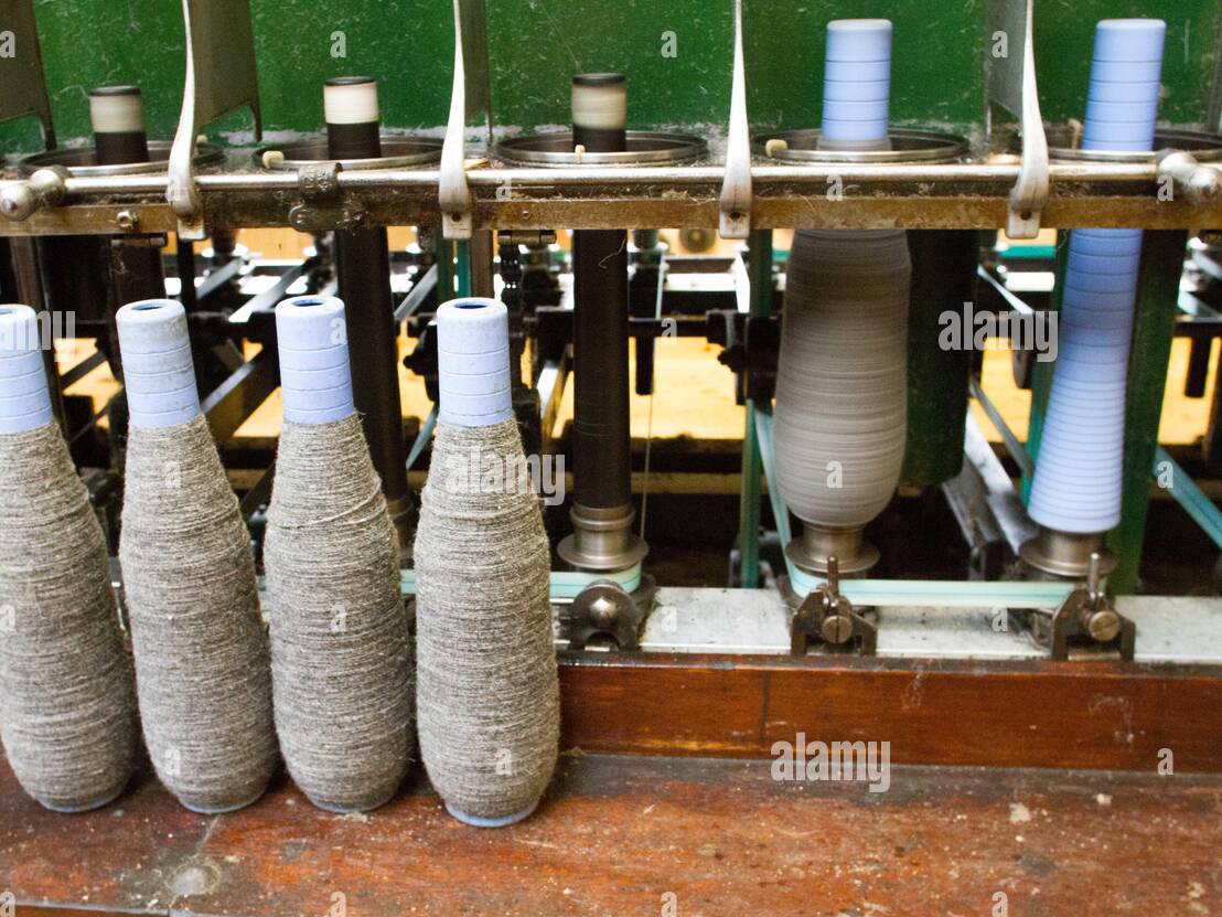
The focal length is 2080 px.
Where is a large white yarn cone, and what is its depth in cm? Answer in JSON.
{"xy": [484, 590], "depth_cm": 111.0}
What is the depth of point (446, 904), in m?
1.13
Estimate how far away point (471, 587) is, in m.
1.11
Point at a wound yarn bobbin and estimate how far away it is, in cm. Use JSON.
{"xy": [844, 333], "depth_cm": 121.9}
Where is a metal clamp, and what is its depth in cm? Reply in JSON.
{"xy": [1086, 620], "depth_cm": 121.6}
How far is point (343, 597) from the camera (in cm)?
112.3
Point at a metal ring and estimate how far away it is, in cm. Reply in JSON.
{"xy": [625, 157], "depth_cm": 116.3}
